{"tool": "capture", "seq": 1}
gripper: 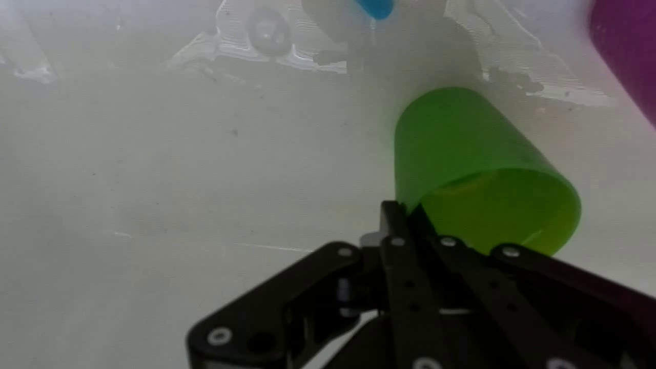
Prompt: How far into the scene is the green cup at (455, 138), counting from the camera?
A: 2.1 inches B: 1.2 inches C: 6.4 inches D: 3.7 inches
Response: C: 6.4 inches

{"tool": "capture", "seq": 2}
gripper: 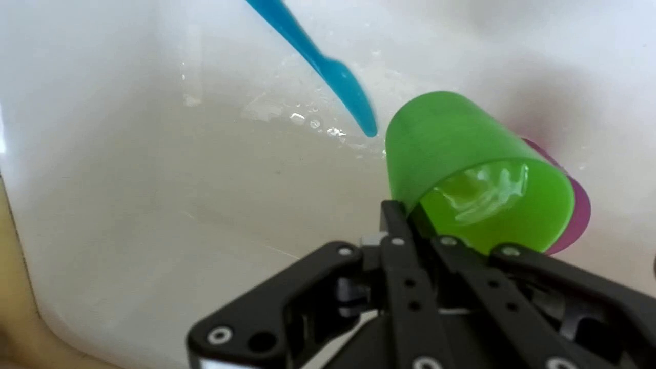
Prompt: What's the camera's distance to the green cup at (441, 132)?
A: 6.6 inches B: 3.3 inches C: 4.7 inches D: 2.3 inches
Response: A: 6.6 inches

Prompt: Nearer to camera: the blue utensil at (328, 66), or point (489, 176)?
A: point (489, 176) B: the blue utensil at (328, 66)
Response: A: point (489, 176)

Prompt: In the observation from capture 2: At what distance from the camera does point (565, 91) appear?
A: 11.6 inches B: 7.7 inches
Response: A: 11.6 inches

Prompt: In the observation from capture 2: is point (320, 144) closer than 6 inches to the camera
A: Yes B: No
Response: B: No

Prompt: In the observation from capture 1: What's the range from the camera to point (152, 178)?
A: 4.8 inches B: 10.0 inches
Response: B: 10.0 inches

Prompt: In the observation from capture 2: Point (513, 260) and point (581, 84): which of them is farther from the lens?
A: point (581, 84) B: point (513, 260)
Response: A: point (581, 84)

